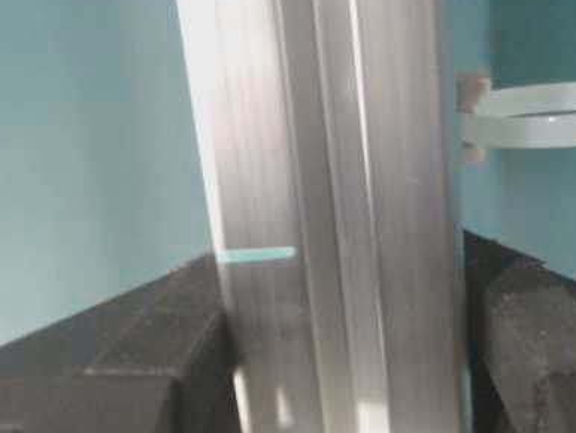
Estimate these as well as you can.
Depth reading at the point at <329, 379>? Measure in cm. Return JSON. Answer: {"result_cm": 12}
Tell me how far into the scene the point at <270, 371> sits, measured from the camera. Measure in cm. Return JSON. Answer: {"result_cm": 12}
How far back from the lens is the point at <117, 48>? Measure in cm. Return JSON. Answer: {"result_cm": 31}
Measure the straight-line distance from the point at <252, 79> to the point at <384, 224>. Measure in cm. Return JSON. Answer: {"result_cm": 2}
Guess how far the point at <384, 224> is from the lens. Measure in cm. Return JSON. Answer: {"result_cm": 11}
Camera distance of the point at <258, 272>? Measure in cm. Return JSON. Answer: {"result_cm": 11}
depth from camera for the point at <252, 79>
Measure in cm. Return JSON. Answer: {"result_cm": 11}
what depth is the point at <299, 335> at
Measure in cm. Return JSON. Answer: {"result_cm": 12}
